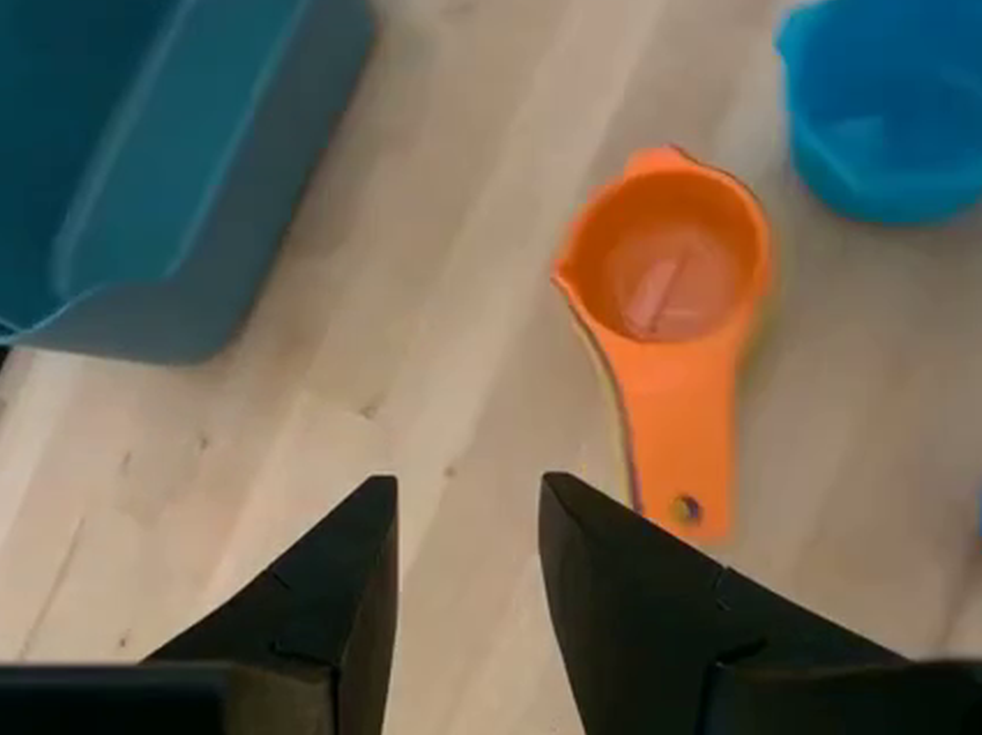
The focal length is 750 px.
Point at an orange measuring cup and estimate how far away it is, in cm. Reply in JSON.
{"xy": [661, 276], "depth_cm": 30.3}
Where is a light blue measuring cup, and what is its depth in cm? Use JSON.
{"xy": [964, 93], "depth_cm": 26.7}
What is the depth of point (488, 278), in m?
0.353
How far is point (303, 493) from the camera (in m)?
0.365
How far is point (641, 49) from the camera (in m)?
0.348
